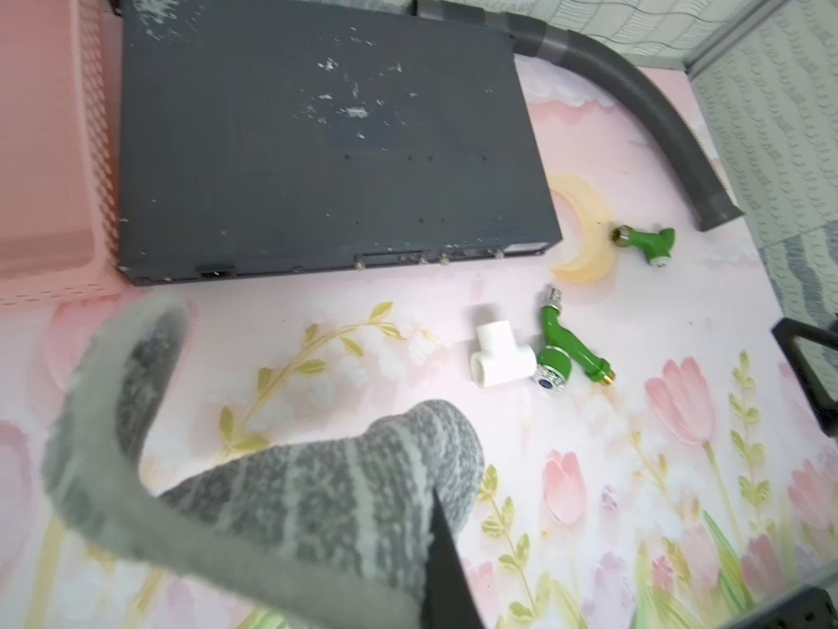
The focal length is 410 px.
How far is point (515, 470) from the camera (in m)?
0.423
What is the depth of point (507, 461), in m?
0.423
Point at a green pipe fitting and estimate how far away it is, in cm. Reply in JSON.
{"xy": [655, 243], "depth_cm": 55.2}
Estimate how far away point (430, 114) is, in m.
0.471
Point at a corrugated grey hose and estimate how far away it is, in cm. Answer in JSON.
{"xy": [566, 48], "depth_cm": 59.1}
